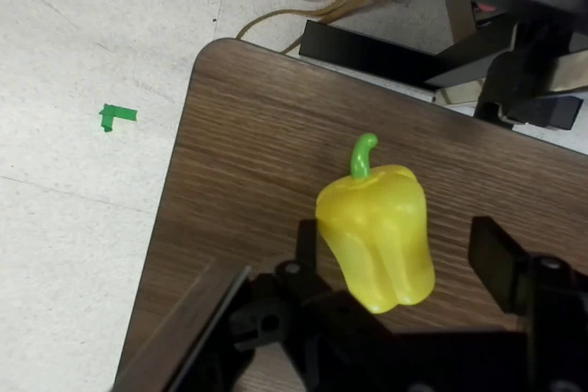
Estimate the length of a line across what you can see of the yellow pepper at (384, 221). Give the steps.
Real size ~ 4.2 cm
Edge pixels: (330, 249), (425, 201)
Apparent size = sqrt((425 - 330)**2 + (249 - 201)**2) = 106 px
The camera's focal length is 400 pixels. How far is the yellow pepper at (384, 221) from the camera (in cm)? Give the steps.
Depth = focal length * real size / apparent size = 400 * 4.2 / 106 = 15.8 cm
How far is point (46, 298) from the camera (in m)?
0.89
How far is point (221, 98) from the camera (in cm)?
18.2
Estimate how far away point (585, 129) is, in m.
0.84
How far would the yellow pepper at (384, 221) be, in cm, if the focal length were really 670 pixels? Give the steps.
Depth = focal length * real size / apparent size = 670 * 4.2 / 106 = 26.5 cm
